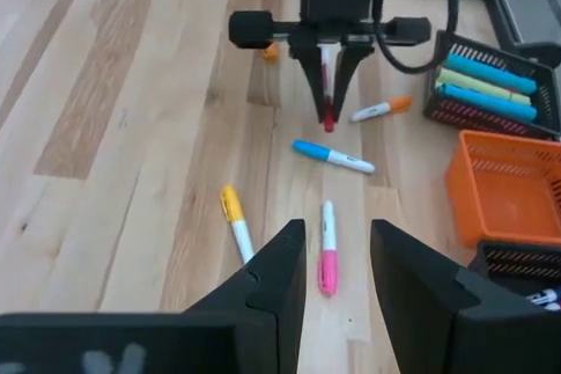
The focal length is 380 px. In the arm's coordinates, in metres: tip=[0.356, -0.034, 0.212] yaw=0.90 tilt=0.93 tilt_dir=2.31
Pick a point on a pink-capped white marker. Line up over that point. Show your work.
Pink-capped white marker: at (327, 259)
Spot straight below the gripper: (256, 336)
Error right in the image ≈ 0.059 m
Error up in the image ≈ 0.063 m
Image right, in the arm's axes = (cos(yaw), sin(yaw)) = (cos(0.90), sin(0.90)) = (0.622, 0.783)
Image up, in the arm's axes = (-sin(yaw), cos(yaw)) = (-0.783, 0.622)
Move = error right × image right + error up × image up = 0.059 × (0.622, 0.783) + 0.063 × (-0.783, 0.622) = (-0.013, 0.085) m
New position = tip + move = (0.356, -0.034) + (-0.013, 0.085) = (0.343, 0.051) m
Length of the move = √((-0.013)² + 0.085²) = 0.086 m
Lined up to begin with (within 0.02 m)? 0.086 ≥ 0.02, so no
